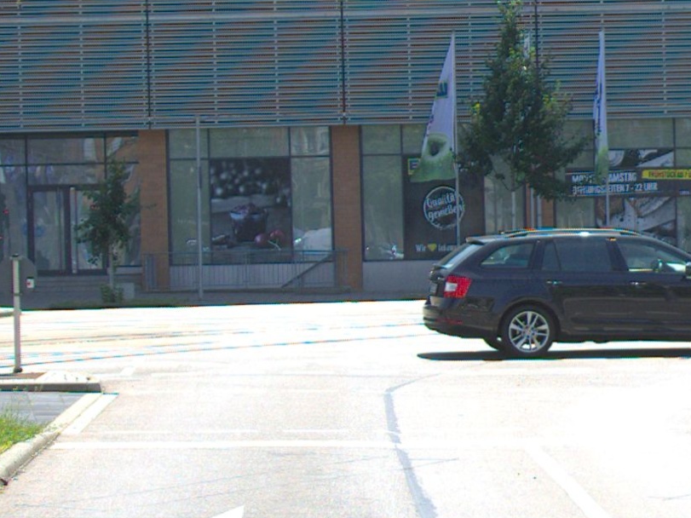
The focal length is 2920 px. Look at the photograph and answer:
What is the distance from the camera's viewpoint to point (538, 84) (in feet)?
236

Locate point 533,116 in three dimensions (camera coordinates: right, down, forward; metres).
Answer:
(4.65, -3.49, 71.85)

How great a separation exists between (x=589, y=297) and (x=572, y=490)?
15.7 meters

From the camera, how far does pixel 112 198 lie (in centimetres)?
7165

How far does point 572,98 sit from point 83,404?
4754 cm

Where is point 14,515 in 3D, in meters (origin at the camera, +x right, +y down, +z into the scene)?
(-1.84, 1.42, 16.37)

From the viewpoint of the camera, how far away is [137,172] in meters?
71.7

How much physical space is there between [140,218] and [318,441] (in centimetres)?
5068

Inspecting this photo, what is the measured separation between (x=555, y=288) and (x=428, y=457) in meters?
13.1

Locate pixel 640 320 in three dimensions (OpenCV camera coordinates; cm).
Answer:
(342, 71, 3377)

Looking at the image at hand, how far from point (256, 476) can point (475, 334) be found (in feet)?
48.9

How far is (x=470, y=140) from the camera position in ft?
260

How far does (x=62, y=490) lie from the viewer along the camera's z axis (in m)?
18.2

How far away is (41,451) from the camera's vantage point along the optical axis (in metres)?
20.2

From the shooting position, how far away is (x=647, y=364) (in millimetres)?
32504

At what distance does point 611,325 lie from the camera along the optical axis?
1326 inches

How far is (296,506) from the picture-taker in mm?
16975
